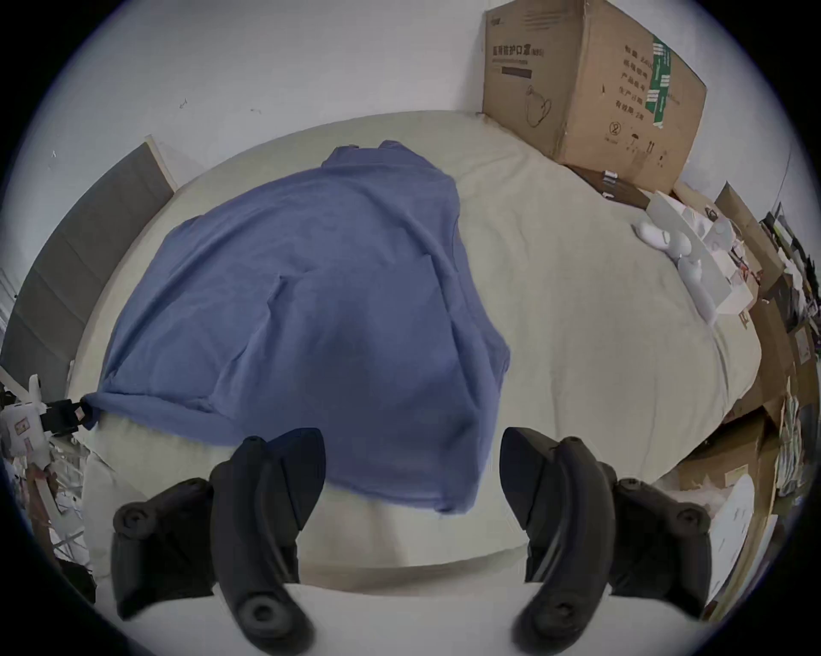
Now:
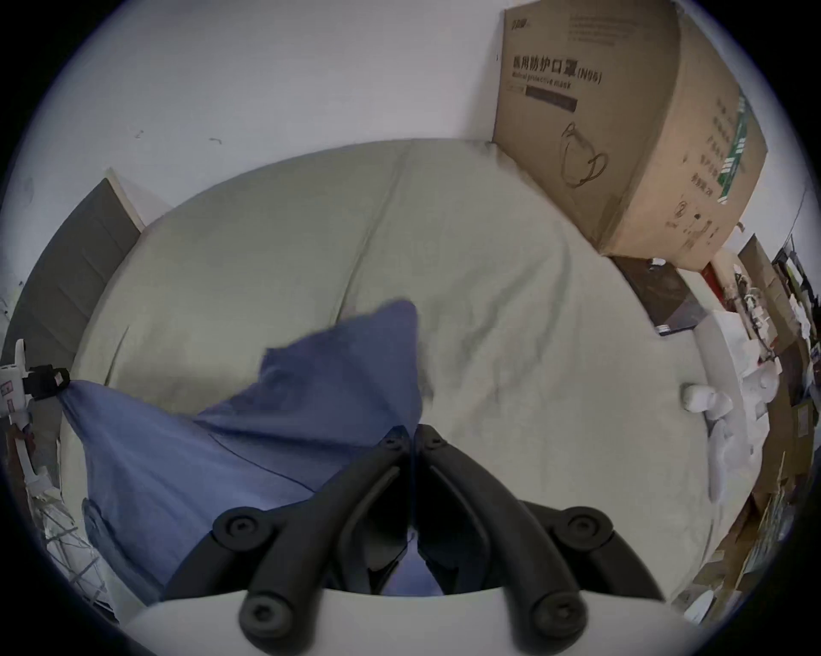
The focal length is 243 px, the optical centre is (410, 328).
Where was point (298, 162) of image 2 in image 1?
[328, 126]
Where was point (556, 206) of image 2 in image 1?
[525, 142]
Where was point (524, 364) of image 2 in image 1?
[494, 186]
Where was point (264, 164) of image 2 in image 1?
[296, 130]
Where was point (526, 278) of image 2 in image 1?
[496, 162]
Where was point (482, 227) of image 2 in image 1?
[468, 145]
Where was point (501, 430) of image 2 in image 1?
[483, 204]
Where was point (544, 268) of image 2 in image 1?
[508, 160]
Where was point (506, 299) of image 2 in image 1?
[482, 167]
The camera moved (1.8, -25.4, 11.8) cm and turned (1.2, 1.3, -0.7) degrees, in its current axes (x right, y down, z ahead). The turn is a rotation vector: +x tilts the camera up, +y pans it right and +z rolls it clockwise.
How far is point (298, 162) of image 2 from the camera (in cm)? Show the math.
Same point in image 1: (328, 126)
Lens distortion: too large to triangulate
Estimated depth: about 55.3 cm
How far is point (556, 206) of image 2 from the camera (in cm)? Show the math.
Same point in image 1: (525, 142)
Lens distortion: too large to triangulate
Estimated depth: about 38.7 cm
